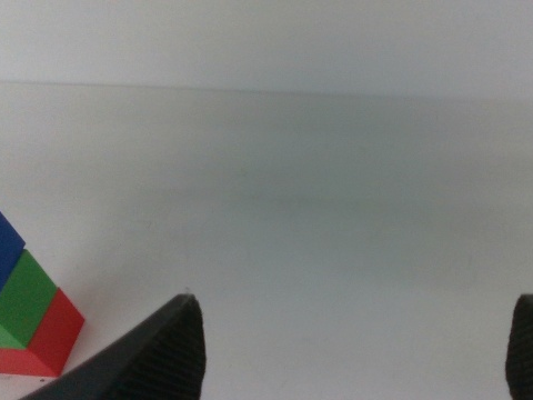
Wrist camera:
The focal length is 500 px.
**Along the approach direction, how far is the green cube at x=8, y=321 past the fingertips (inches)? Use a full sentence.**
Depth-wise, along the approach, the green cube at x=8, y=321 lies in front of the fingers by 7.2 in.

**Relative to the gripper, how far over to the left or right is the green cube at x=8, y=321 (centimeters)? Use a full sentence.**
The sideways correction needed to align the end effector with the green cube at x=8, y=321 is 22.0 cm to the left.

